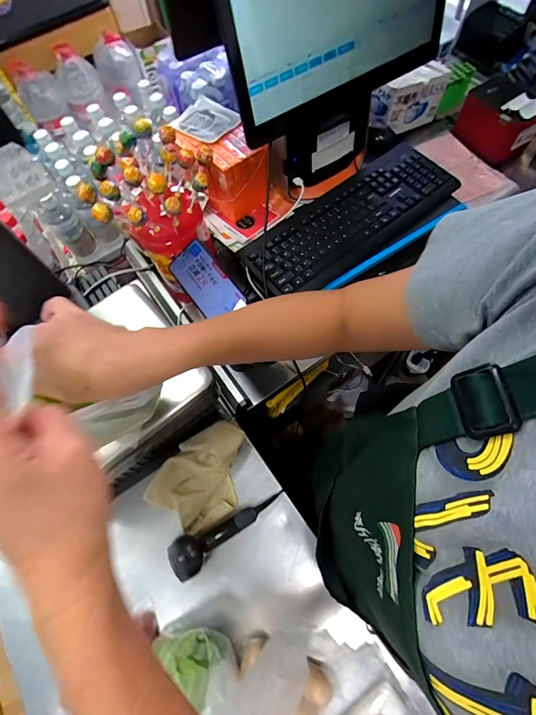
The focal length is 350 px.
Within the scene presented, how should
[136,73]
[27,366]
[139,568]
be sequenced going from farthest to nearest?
[136,73] > [139,568] > [27,366]

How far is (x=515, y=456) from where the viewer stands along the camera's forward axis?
7.36 inches

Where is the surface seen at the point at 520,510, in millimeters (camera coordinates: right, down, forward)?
(120, 72, 166)

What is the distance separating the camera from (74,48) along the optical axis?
2.033 metres

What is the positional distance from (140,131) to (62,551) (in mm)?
594

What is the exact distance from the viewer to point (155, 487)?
628 millimetres

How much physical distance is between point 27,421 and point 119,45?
2.817 m

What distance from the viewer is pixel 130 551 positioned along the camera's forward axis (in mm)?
613

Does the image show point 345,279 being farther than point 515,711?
Yes

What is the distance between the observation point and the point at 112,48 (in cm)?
207.8

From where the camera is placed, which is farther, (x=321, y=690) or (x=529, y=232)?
(x=321, y=690)

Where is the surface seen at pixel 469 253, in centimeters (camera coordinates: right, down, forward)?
(14.0, -7.2, 24.4)

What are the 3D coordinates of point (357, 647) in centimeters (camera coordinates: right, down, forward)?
(13.8, 44.7, 54.1)

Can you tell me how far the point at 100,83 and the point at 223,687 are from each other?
289.0 cm

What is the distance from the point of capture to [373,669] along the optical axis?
52.1 cm

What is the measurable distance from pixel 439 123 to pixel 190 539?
49.95 inches

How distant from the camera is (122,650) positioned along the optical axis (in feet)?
0.557

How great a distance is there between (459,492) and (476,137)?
3.418 ft

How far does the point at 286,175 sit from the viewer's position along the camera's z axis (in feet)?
2.255

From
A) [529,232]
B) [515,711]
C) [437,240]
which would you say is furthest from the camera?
[437,240]

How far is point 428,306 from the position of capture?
267 mm

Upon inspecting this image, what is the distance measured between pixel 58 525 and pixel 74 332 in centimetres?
15.7

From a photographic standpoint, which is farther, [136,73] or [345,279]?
[136,73]
